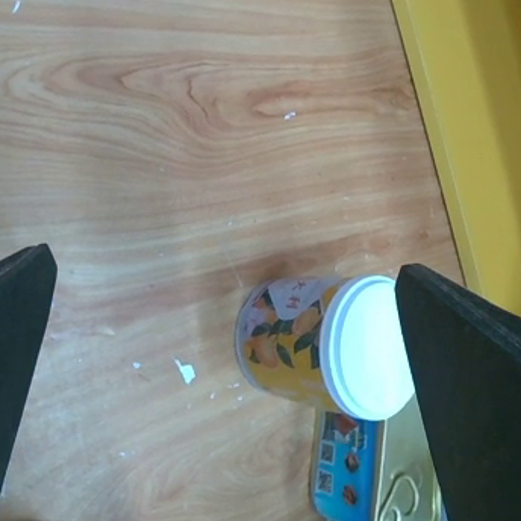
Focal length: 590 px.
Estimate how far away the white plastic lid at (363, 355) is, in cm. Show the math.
True size ≈ 6.3 cm
Edges: (349, 283), (376, 420)
Size in pixels = √((376 − 349)² + (420 − 283)²) = 140 px
Depth = focal length × true size ÷ size in pixels = 590 × 6.3 ÷ 140 = 26.6 cm
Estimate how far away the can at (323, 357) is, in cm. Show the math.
True size ≈ 6.1 cm
Edges: (322, 277), (325, 408)
Size in pixels = √((325 − 322)² + (408 − 277)²) = 131 px
Depth = focal length × true size ÷ size in pixels = 590 × 6.1 ÷ 131 = 27.5 cm
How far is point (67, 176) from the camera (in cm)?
27.1
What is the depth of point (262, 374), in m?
0.300
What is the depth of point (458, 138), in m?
0.437
